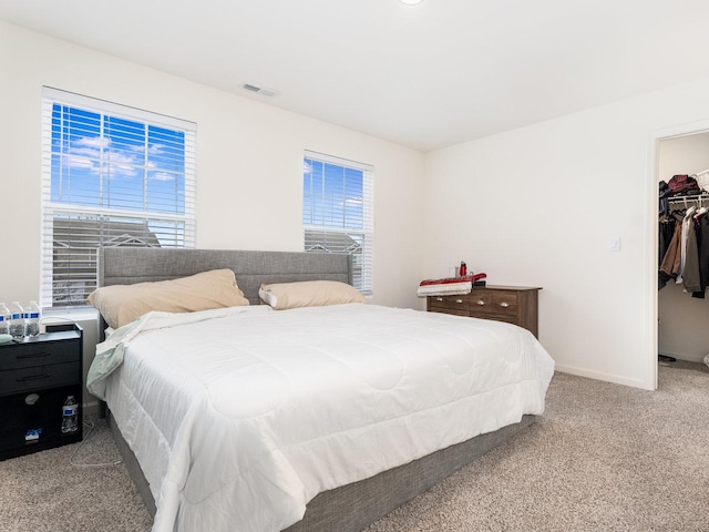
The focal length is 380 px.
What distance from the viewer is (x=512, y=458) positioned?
2.00 meters

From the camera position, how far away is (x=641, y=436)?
2.29m

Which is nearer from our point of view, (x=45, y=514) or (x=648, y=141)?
(x=45, y=514)

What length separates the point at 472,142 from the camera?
4492 millimetres

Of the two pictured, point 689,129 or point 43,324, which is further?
point 689,129

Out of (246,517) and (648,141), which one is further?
(648,141)

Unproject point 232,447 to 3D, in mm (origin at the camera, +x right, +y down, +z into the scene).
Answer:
(-331, 490, 1038)

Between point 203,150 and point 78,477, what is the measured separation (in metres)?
2.36

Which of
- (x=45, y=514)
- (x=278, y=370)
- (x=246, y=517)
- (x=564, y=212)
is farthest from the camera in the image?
(x=564, y=212)

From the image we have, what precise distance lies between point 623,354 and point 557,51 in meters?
2.56

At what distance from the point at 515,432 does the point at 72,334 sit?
263 cm

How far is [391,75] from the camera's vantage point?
2965 mm

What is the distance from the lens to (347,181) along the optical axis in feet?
14.1

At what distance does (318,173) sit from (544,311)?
272 cm

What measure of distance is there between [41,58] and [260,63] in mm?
1380

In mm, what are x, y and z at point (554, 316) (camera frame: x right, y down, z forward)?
(1988, 501, 3811)

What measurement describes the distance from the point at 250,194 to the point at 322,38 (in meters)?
1.46

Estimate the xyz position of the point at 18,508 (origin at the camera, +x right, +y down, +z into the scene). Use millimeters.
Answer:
(-1387, 999, 1582)

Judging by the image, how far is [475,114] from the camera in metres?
3.72

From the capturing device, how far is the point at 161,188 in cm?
302

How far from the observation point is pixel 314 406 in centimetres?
121

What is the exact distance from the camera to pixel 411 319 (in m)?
2.43

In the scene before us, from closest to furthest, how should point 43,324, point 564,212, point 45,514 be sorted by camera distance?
point 45,514 → point 43,324 → point 564,212
